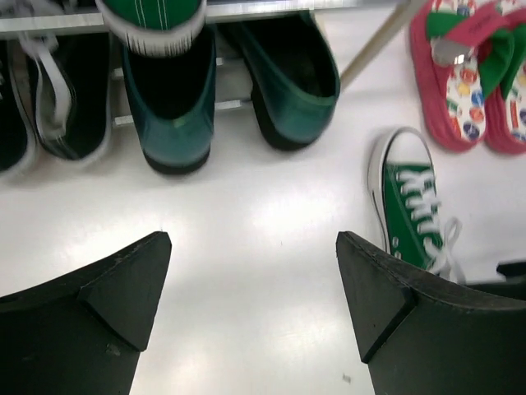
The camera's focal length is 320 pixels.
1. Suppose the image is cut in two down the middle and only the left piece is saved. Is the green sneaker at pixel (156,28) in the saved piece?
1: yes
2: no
1: yes
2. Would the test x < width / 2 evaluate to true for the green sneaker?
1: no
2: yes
2: yes
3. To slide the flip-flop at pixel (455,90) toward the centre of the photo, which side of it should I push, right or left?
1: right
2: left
1: right
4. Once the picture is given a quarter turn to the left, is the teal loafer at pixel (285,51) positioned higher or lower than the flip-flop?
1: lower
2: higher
1: lower
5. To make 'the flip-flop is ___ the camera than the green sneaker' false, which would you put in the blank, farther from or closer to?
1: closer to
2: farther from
1: closer to
